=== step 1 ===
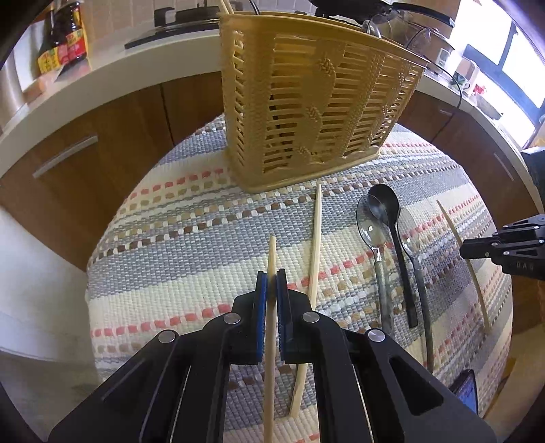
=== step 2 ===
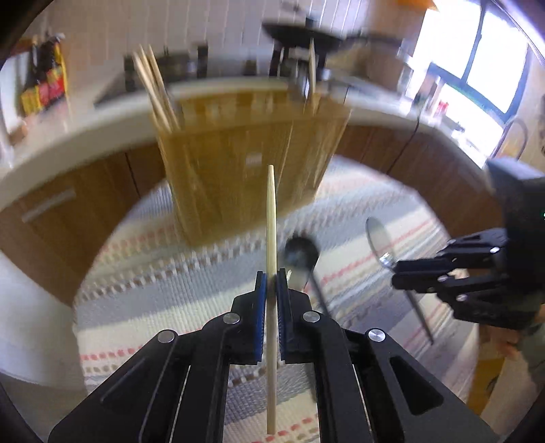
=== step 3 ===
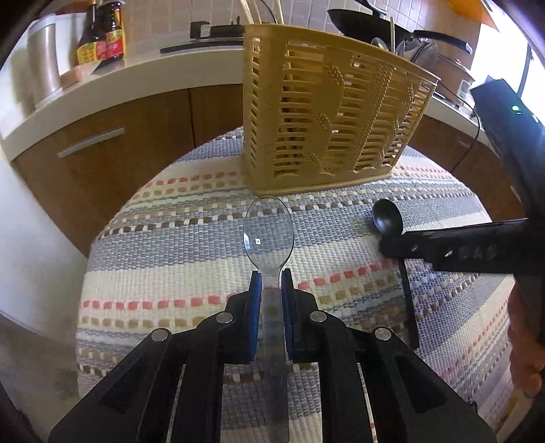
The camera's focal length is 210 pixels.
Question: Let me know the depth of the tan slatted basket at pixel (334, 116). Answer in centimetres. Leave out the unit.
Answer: 13.8

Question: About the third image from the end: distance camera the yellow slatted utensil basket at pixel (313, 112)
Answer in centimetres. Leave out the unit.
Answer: 13.0

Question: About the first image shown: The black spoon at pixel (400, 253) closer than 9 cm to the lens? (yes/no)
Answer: no

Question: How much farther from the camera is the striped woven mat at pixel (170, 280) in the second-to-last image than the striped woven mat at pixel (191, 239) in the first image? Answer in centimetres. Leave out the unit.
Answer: 3.3

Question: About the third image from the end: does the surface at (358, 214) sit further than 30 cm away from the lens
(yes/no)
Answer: no

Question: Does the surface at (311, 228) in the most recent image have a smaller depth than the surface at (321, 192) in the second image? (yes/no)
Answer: yes

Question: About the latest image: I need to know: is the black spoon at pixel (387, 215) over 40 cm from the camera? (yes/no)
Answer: no

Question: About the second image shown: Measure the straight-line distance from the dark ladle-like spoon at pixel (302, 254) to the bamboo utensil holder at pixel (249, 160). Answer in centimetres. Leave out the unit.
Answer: 12.0

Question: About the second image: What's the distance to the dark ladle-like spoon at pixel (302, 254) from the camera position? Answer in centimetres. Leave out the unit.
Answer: 23.0

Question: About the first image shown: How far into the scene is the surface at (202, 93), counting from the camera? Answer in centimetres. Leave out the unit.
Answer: 22.7

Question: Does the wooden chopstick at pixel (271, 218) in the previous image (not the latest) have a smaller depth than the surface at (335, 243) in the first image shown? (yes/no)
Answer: yes

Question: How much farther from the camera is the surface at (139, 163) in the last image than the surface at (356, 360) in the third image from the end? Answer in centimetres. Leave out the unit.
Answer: 22.3

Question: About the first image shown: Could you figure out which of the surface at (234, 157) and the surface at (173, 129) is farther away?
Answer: surface at (173, 129)

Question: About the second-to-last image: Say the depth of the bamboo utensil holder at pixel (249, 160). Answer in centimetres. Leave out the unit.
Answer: 16.2

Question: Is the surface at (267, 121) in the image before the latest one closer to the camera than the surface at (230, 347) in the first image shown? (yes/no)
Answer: no

